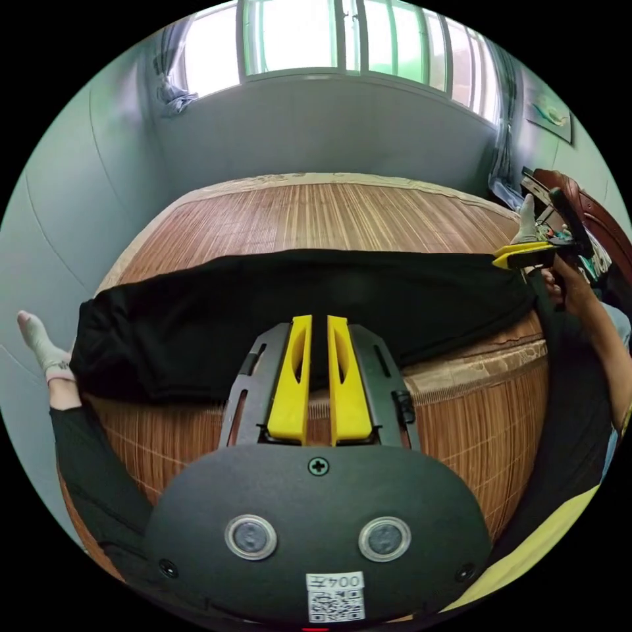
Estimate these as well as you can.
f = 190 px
**Would you say the point at [207, 216] sits under 0.25 m away from the camera? Write 1 for yes and 0 for no.**
0

**Which one is more distant from the lens: the point at [460, 265] or the point at [376, 458]?**
The point at [460, 265].

**Give the depth of the point at [254, 199] relative to the camera.**
0.60 m.

**How far away does the point at [395, 322] sit from the point where this was shot?**
0.27 m.

**camera to the point at [465, 246] distance pls**
0.44 m.

**Need depth of the point at [203, 415] from the camera.**
0.21 m.

**What's the as-the-crow-flies distance from the point at [207, 216] to the point at [465, 246]?**
0.89 m.

